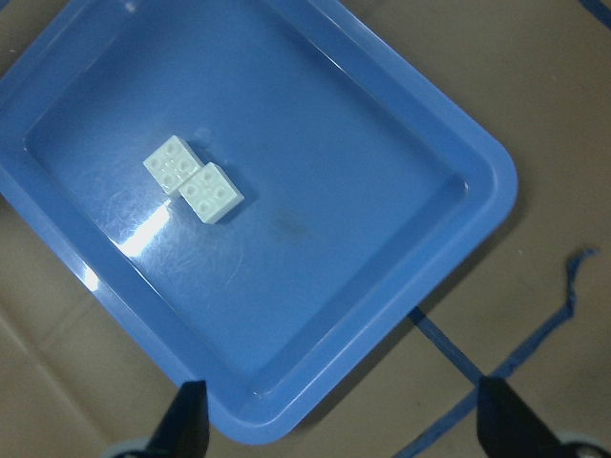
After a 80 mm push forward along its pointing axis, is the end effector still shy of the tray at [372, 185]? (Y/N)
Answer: Y.
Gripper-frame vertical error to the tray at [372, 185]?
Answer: Go 7.5 cm up.
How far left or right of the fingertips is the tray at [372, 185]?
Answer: Looks like 3.5 cm right.
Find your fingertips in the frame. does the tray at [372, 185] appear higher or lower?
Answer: In the frame, the tray at [372, 185] appears higher than the fingertips.
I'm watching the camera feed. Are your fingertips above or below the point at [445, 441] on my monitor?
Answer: The fingertips appear above the point at [445, 441] in the picture.
